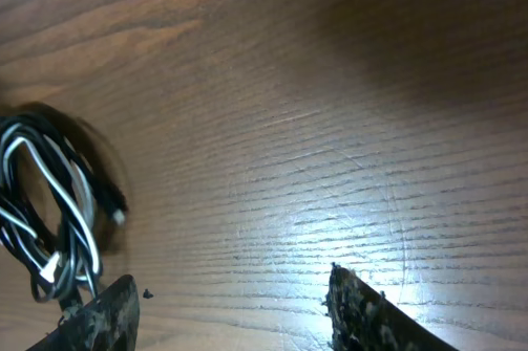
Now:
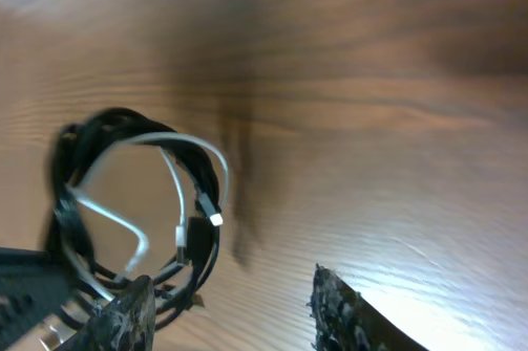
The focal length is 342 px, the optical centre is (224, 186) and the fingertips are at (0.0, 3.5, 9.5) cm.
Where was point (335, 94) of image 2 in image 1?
[77, 35]
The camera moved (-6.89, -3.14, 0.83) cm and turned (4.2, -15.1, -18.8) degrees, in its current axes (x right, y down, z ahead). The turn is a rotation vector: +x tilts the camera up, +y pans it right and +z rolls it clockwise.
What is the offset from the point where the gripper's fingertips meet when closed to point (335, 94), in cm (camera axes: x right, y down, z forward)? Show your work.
Match in image 1: (77, 35)
Lens distortion: small
With the camera's turn undone = (77, 35) rotated by (-4.2, 15.1, 18.8) degrees = (223, 49)
Shift in x = 223 - 335 = -112 px
Pixels from centre = 223 - 224 = -1 px
Depth = (focal length * move right - pixels from centre * move ahead) / shift = (342 * (-6.89) - (-1) * 0.83) / (-112) = (-2356.38 - (-0.83)) / (-112) = -2355.55 / (-112) = 21.0 cm
Right of the camera = (x - centre x) * depth / focal length = (335 - 224) * 21.0 / 342 = 6.8 cm
Down from the camera = (y - centre y) * depth / focal length = (94 - 186) * 21.0 / 342 = -5.6 cm
From the fingertips = (right, down, depth) - fingertips = (6.8, -5.6, 21.0) - (0.0, 3.5, 9.5) = (6.8, -9.1, 11.5) cm
If I closed now, would that point be between the fingertips? no
